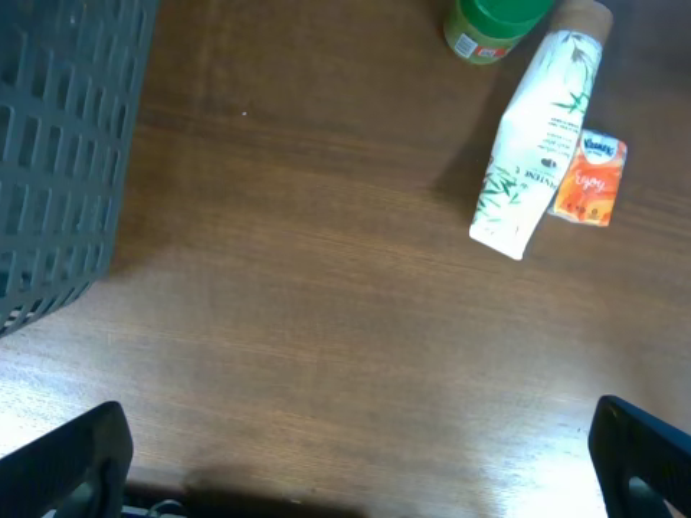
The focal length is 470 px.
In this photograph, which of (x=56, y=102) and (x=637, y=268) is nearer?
(x=56, y=102)

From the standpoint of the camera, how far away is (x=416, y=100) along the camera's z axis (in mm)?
413

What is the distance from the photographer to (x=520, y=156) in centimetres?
38.3

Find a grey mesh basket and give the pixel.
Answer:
(2, 171)

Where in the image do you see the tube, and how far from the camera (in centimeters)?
(534, 144), 38.3 centimeters

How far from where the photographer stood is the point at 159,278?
0.421 meters

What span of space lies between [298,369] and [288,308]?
0.183ft

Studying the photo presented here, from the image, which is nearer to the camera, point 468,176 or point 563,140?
point 563,140

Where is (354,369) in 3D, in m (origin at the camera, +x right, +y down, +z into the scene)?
(0.009, 0.100, 0.424)

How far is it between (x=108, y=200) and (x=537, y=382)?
0.407m

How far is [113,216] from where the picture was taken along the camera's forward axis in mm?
403

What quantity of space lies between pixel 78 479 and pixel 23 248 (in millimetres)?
246

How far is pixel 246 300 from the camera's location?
0.422 metres

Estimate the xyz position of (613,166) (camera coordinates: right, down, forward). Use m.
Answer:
(0.232, -0.080, 0.392)

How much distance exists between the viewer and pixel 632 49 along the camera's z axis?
41.1cm

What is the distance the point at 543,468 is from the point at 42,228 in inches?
17.78

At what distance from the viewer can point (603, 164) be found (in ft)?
1.283

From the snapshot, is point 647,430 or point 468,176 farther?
point 468,176

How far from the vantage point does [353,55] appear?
0.412 metres
